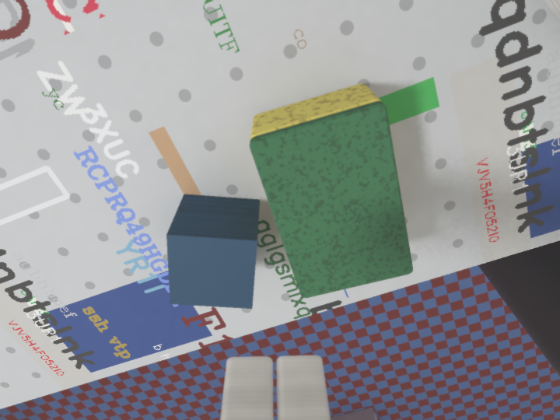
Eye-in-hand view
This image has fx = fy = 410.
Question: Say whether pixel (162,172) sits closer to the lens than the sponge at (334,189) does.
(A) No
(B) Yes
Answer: A

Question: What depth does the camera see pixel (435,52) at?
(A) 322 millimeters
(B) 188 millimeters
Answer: B

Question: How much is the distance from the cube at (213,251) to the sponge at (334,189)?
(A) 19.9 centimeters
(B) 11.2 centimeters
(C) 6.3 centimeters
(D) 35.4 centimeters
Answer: C

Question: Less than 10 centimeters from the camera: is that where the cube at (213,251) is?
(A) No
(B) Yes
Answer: A

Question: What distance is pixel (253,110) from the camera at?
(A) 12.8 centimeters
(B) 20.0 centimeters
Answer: B

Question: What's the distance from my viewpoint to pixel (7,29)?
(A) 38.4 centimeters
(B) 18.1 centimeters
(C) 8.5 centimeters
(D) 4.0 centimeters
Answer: B

